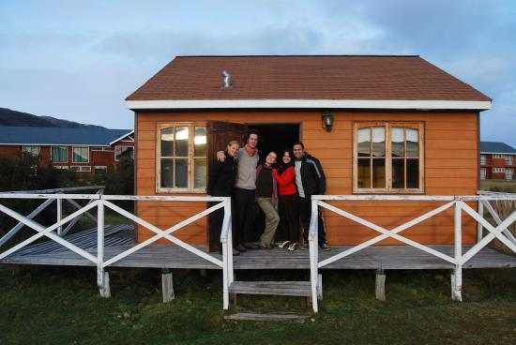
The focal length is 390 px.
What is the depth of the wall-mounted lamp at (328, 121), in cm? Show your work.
Opposite edges: (327, 111), (327, 132)
Physical span ≈ 32.7 cm
Apparent span = 132 − 111 = 21 px
Depth = focal length × physical span / apparent span = 390 × 32.7 / 21 = 607.3 cm
